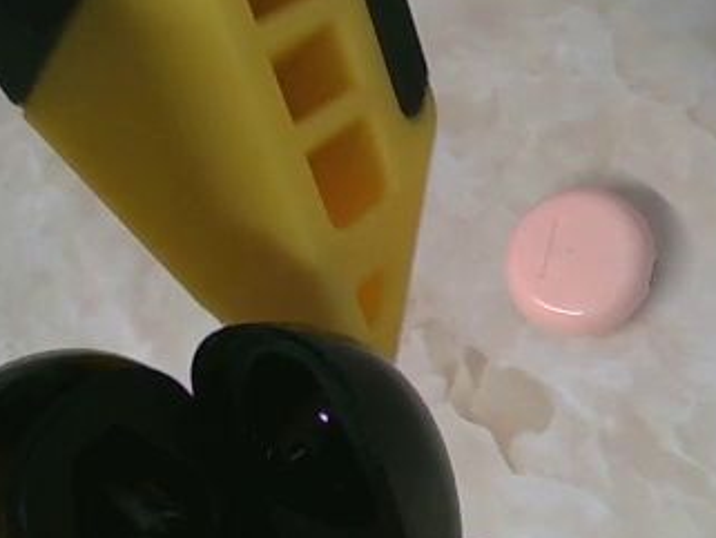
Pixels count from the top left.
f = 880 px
How far away does the spot at pixel <45, 219> sit from the point where this was shot (centimetres)? Use a full sentence. Answer: The range from the camera to the spot at pixel <45, 219> is 42.7 cm.
depth from camera for the spot at pixel <427, 385>
(Unit: centimetres) Use a full sentence. Answer: The spot at pixel <427, 385> lies at roughly 30.7 cm from the camera.
Measure the straight-line distance from the spot at pixel <427, 385> to the spot at pixel <329, 313>. (Unit: centimetres) Use a full sentence. Answer: The spot at pixel <427, 385> and the spot at pixel <329, 313> sit about 21.5 cm from each other.
Tell me the distance from the viewpoint to the spot at pixel <688, 358>. (Unit: centimetres) Use a full sentence. Answer: The z-distance from the camera to the spot at pixel <688, 358> is 26.8 cm.
How far does the spot at pixel <436, 302> lie from the point of view of this shot (centimetres)? Use a full sentence. Answer: The camera is separated from the spot at pixel <436, 302> by 31.6 cm.
